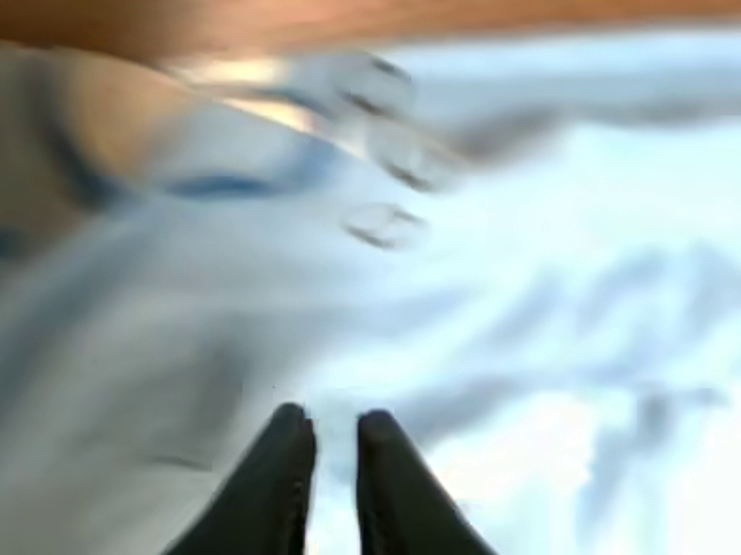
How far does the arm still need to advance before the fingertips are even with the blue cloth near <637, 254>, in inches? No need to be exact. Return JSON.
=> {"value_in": 3}
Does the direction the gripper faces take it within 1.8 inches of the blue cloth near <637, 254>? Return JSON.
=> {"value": false}
